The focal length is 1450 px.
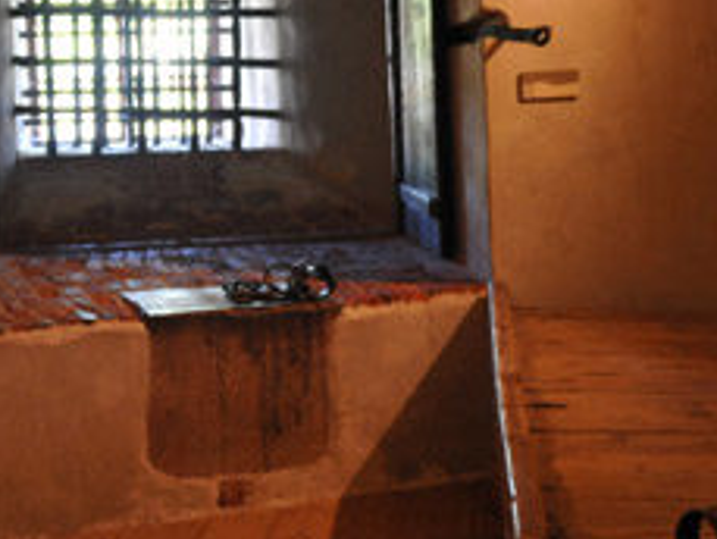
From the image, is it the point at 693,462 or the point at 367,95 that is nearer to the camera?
the point at 693,462

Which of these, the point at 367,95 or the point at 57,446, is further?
the point at 367,95

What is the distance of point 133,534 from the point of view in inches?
189

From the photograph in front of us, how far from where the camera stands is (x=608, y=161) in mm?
5016

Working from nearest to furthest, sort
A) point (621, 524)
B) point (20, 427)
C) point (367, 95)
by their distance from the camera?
1. point (621, 524)
2. point (20, 427)
3. point (367, 95)

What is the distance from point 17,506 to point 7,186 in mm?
2842

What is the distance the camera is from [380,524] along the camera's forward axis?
4.78m

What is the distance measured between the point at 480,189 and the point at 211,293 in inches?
39.8

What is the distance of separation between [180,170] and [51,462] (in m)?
3.19

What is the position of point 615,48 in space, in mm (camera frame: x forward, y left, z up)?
(4965, -893, 768)

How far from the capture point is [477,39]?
16.3 ft

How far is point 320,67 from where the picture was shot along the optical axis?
7.48m

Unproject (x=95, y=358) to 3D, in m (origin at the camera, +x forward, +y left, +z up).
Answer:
(4.75, 0.83, -0.28)

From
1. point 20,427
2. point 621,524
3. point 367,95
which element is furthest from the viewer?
point 367,95

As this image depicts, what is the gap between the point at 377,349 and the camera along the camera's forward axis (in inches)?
196

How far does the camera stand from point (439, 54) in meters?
5.51

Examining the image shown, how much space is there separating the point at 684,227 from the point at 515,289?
0.64 m

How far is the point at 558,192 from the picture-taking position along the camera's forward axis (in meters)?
5.03

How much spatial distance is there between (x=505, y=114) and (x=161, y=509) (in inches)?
68.9

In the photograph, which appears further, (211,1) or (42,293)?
(211,1)

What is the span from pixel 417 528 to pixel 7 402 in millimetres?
1351

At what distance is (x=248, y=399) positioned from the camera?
16.1ft

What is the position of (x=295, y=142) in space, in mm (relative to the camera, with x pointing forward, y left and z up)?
(7823, 333, 684)
